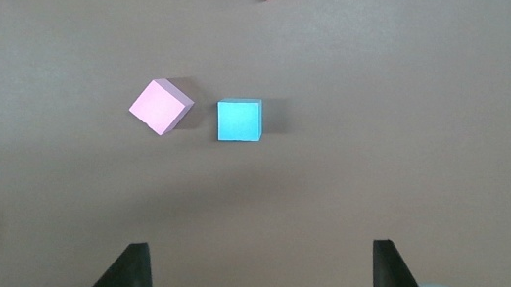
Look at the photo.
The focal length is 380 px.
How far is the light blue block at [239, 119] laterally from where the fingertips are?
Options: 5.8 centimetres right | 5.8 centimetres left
5.8 centimetres left
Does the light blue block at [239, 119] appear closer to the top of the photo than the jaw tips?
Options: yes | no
yes
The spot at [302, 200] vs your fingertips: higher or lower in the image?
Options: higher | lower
higher
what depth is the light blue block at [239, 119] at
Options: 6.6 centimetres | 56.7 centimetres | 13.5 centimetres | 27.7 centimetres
56.7 centimetres
